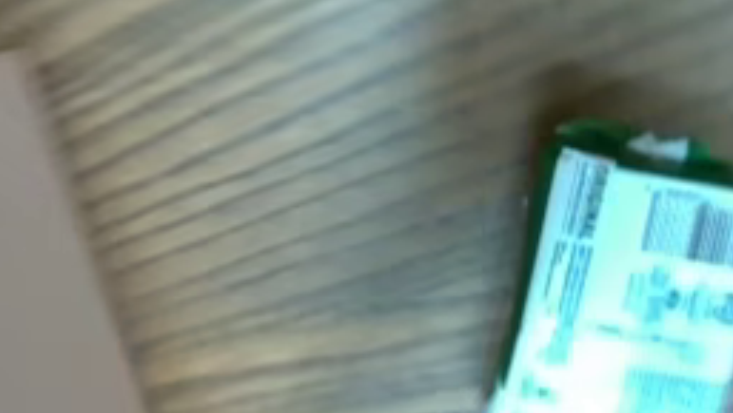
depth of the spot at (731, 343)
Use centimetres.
20.6 centimetres

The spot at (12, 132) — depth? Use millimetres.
247 millimetres

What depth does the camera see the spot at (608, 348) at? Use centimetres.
21.1 centimetres

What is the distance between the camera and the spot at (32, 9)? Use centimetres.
25.9 centimetres

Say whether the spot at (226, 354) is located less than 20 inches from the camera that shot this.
yes

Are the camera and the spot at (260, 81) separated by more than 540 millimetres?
no

